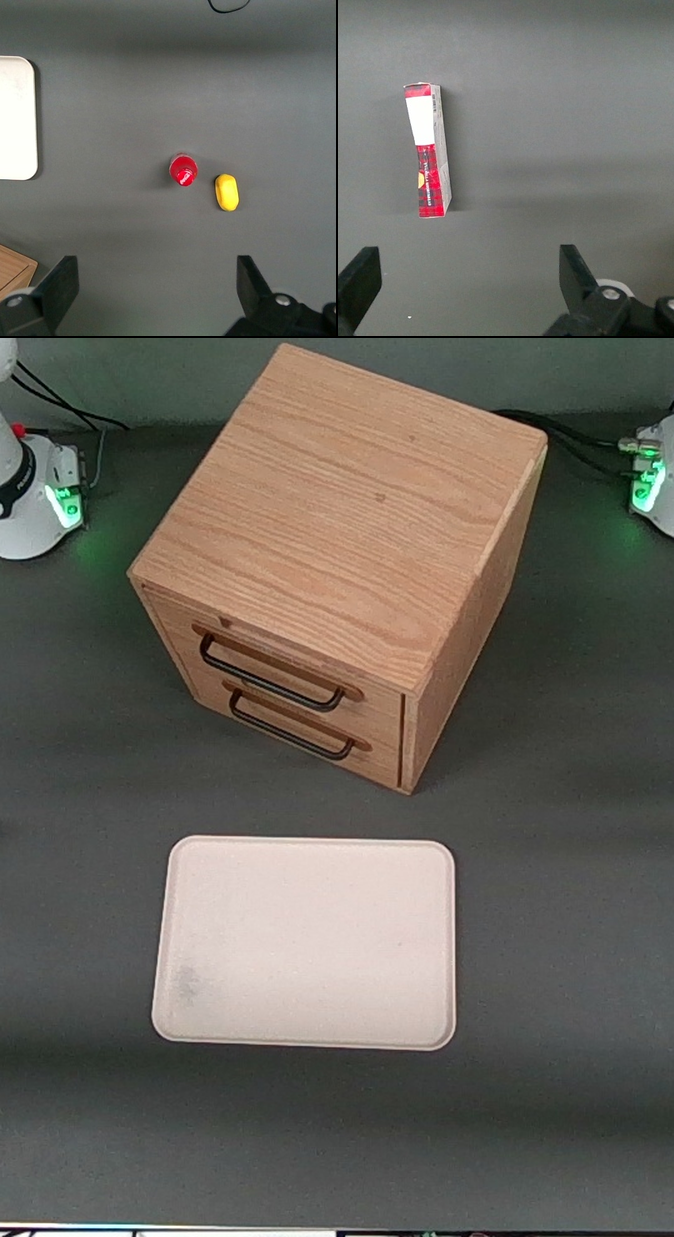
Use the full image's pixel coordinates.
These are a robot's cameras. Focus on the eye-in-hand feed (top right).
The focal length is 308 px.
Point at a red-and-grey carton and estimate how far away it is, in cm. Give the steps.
Position in the image: (428, 150)
Endpoints: (421, 82), (436, 217)
Size in the image = sqrt((436 - 421)^2 + (217 - 82)^2) = 136 px
Physical size: about 21.5 cm
Depth = focal length * physical size / size in the image = 308 * 21.5 / 136 = 48.7 cm
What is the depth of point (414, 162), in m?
0.553
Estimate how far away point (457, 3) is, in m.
0.483
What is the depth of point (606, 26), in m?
0.489
